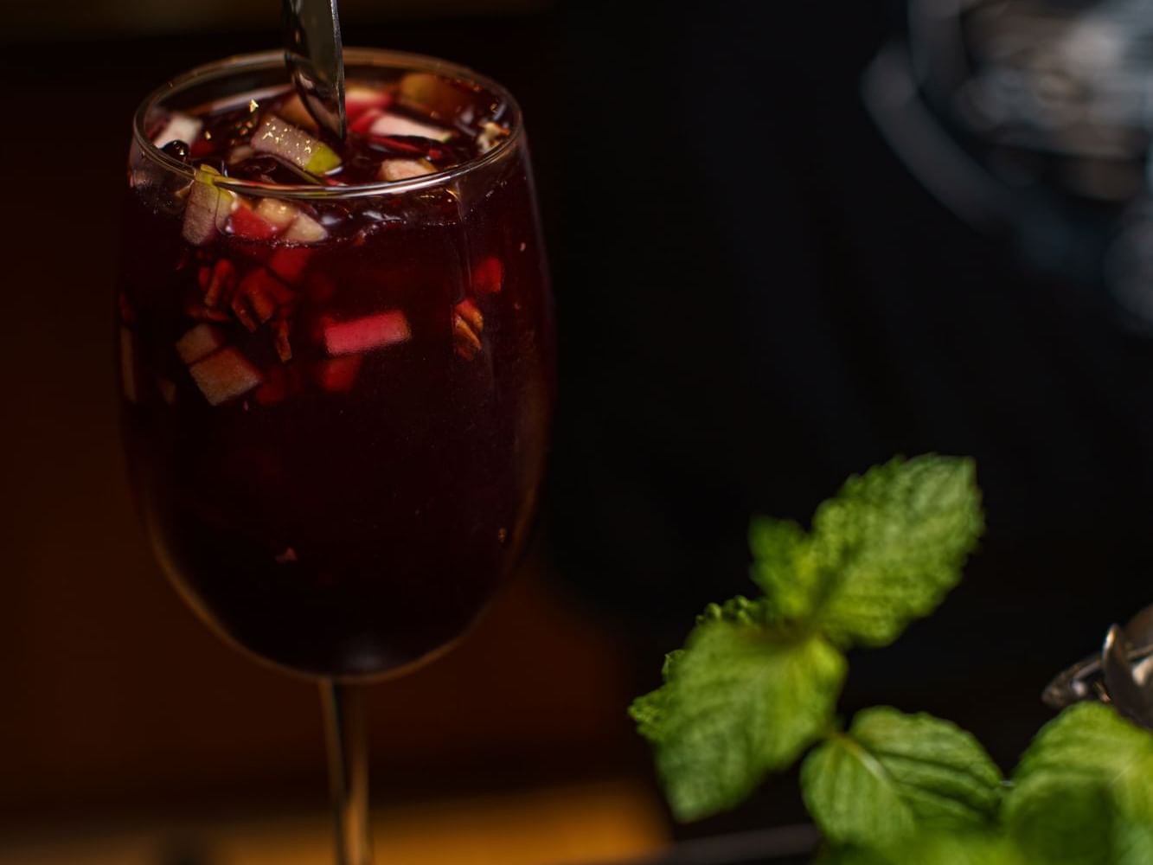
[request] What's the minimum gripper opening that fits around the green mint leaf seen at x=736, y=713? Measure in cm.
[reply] Best guess: 3 cm.
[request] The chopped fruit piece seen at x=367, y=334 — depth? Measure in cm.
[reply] About 40 cm from the camera.
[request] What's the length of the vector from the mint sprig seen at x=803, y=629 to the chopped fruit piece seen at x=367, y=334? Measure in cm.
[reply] Straight line: 11 cm.
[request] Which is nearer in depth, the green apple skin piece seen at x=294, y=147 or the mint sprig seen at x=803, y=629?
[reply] Going with the mint sprig.
